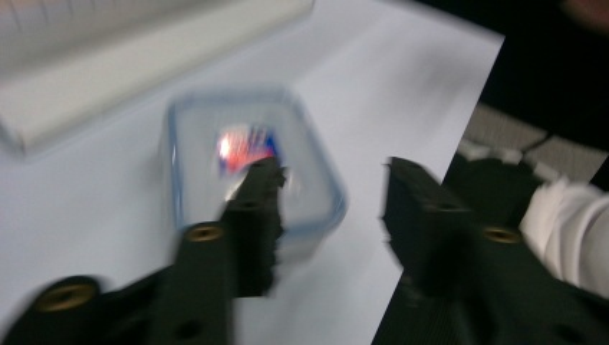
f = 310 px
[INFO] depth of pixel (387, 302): 19 centimetres.
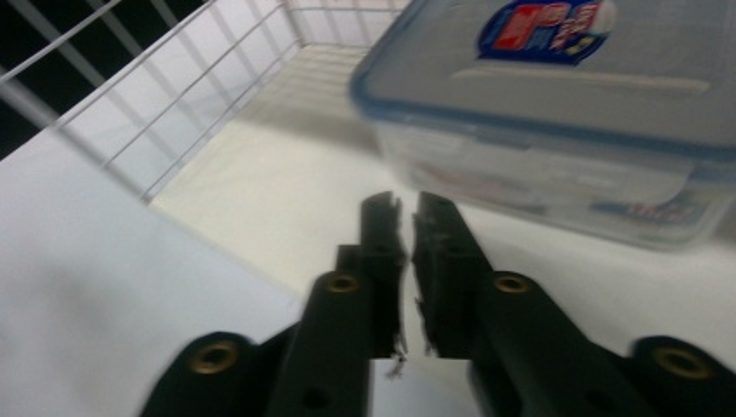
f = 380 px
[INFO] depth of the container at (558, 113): 10 centimetres.
